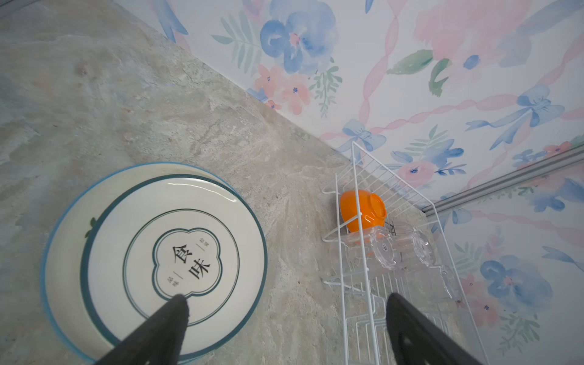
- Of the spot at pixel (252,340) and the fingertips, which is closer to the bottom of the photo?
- the spot at pixel (252,340)
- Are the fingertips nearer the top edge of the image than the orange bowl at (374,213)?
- no
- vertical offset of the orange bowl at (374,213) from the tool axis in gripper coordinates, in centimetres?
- down: 14.6 centimetres
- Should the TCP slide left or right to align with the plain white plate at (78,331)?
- left
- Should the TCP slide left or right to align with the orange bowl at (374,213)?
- right
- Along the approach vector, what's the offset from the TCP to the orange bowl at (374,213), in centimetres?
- 29.1 centimetres
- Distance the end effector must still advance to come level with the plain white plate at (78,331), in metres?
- 0.034 metres
